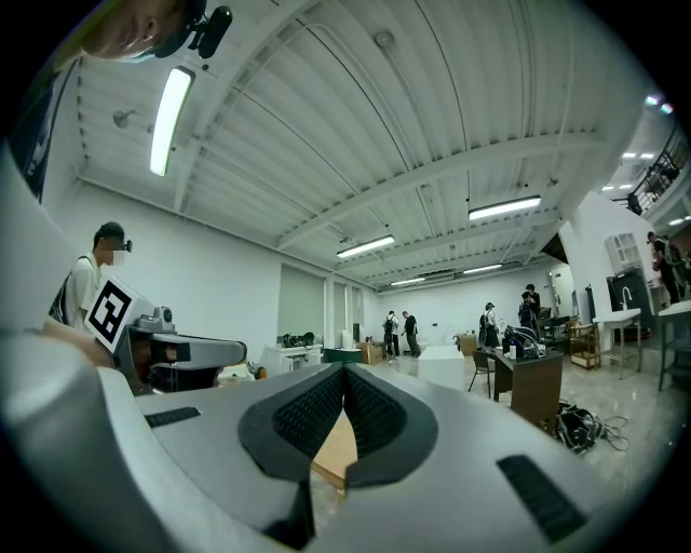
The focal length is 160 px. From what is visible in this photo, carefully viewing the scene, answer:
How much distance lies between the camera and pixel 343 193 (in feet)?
6.831

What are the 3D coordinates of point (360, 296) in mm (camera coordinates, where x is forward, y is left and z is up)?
(5611, -509, -538)

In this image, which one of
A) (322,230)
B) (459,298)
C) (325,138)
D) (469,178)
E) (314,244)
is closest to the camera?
(325,138)

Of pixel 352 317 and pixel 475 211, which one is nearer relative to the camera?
pixel 475 211

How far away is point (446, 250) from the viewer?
372.7 cm

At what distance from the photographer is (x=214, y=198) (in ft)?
5.980

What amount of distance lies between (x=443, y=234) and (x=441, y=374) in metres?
2.682

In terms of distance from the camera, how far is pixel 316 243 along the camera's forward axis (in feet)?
11.139

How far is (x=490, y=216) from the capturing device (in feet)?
7.596

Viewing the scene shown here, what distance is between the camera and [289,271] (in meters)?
3.685

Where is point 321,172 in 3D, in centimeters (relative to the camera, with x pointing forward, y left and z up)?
(171.5, 28.9, 129.9)

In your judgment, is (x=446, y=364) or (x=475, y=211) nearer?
(x=475, y=211)

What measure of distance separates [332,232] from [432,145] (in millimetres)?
2146

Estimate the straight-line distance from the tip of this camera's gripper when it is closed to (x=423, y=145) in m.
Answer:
2.094

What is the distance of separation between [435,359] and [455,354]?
41.7cm

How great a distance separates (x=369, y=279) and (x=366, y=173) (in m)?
3.937

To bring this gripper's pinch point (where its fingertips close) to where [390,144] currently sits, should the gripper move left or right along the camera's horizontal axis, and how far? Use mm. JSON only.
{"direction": "right", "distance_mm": 472}

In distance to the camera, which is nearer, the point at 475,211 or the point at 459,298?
the point at 475,211

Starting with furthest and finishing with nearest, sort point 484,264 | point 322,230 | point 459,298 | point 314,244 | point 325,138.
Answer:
point 459,298 > point 484,264 > point 314,244 > point 322,230 > point 325,138

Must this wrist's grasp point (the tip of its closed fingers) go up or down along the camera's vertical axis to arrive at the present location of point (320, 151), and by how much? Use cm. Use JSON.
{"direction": "up", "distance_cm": 142.4}

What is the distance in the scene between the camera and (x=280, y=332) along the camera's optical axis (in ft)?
10.441

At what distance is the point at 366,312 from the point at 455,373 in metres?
3.705

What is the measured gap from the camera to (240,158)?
1.357 metres

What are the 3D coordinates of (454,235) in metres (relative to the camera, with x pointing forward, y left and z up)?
(2.945, -2.253, 0.938)

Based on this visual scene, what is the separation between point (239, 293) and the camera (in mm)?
2530

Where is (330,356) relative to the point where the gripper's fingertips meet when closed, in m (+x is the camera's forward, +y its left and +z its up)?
(3.352, 0.320, -1.657)
